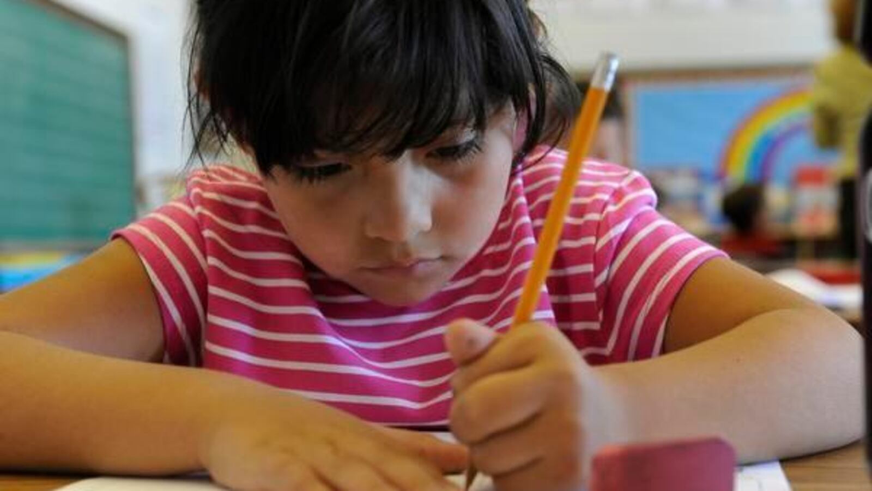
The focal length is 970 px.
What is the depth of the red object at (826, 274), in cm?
185.0
